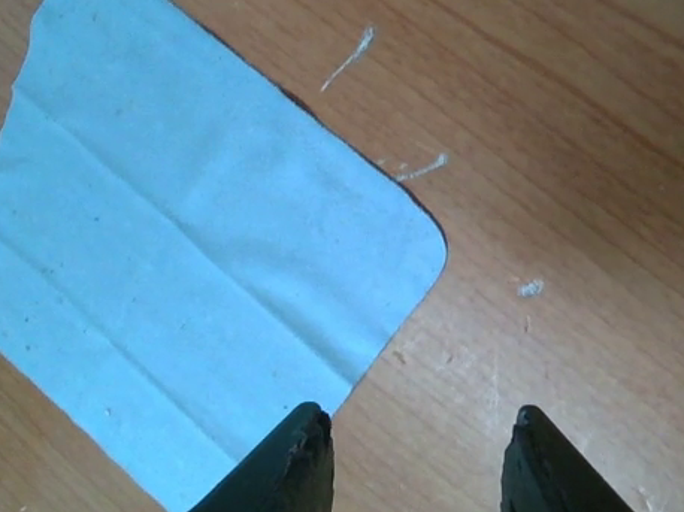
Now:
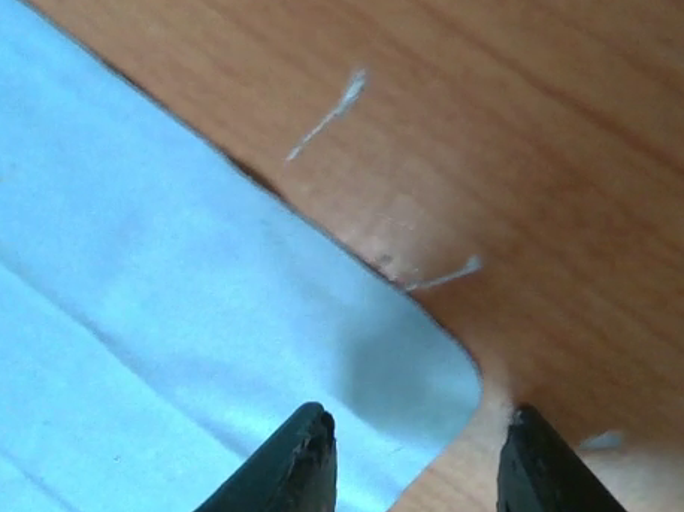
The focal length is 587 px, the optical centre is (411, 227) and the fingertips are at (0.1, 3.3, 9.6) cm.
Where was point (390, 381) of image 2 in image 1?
[384, 249]
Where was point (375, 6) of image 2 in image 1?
out of view
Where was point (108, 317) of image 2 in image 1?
[187, 210]
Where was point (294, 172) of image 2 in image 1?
[325, 98]
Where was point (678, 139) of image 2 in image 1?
[569, 67]
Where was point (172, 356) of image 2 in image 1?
[231, 238]
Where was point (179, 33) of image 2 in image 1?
[254, 6]
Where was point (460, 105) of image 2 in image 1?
[433, 49]
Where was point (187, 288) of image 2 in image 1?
[246, 186]
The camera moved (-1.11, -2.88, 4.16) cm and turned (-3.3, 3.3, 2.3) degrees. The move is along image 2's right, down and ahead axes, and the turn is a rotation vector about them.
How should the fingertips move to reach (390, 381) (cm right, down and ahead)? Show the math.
Match in image 1: (384, 249)
Lens distortion: small
Without the rotation = (384, 249) rotated by (3.3, -3.3, -2.3) degrees = (350, 217)
Shift in y = 217 − 381 = -164 px
Pixels from centre = 217 − 227 = -10 px
Depth = (focal length × move down − pixels from centre × move ahead) / shift = (587 × (-2.88) − (-10) × 4.16) / (-164) = (-1690.56 − (-41.6)) / (-164) = -1648.96 / (-164) = 10.1 cm
Right of the camera = (x − centre x) × depth / focal length = (390 − 411) × 10.1 / 587 = -0.4 cm
Down from the camera = (y − centre y) × depth / focal length = (381 − 227) × 10.1 / 587 = 2.6 cm
From the fingertips = (right, down, depth) − fingertips = (-0.4, 2.6, 10.1) − (0.1, 3.3, 9.6) = (-0.5, -0.7, 0.5) cm
Is that point where the fingertips would close? maybe
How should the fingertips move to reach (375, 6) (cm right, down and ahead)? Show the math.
Match in image 1: out of view, so can't triangulate
Depth by eye ≈ 8.3 cm
Right of the camera = (x − centre x) × depth / focal length = (375 − 411) × 8.3 / 587 = -0.5 cm
Down from the camera = (y − centre y) × depth / focal length = (6 − 227) × 8.3 / 587 = -3.1 cm
From the fingertips = (right, down, depth) − fingertips = (-0.5, -3.1, 8.3) − (0.1, 3.3, 9.6) = (-0.6, -6.4, -1.3) cm
Is that point where the fingertips would close? no
